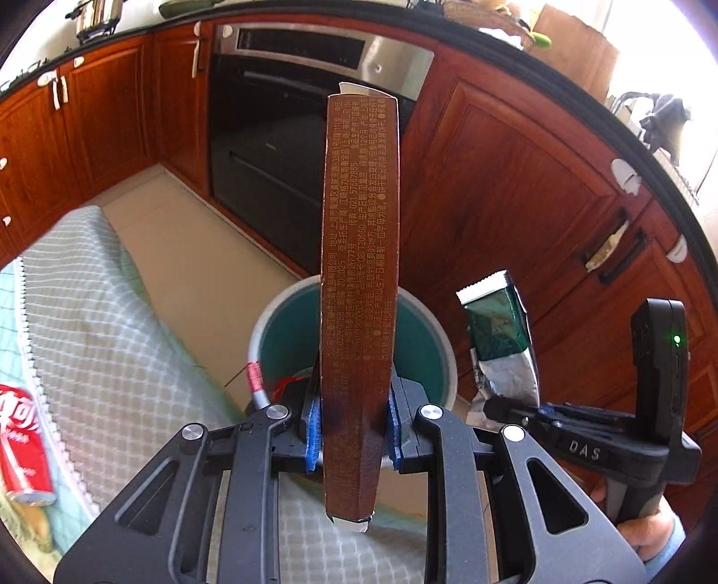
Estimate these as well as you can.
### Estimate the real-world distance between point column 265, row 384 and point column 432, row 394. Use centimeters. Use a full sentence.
The distance of point column 265, row 384 from point column 432, row 394 is about 20.0 cm.

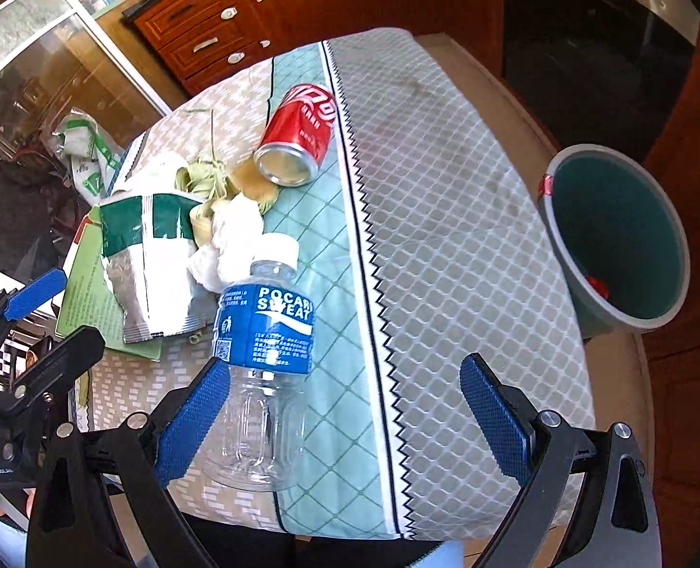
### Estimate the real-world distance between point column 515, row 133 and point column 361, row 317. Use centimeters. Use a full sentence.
The distance of point column 515, row 133 from point column 361, row 317 is about 92.4 cm.

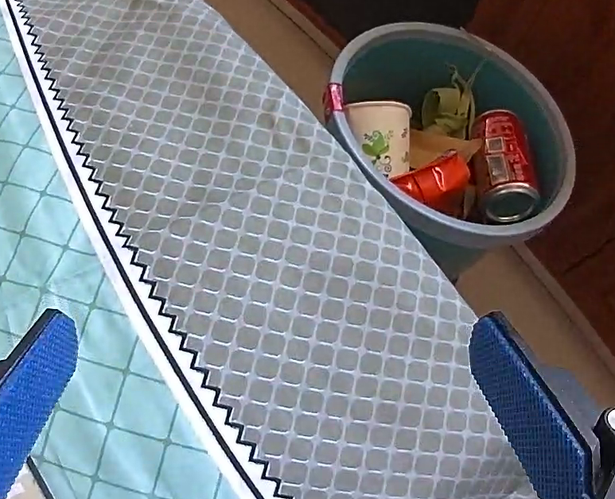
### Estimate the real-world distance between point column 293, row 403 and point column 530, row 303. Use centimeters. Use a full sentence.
The distance of point column 293, row 403 from point column 530, row 303 is about 71.1 cm.

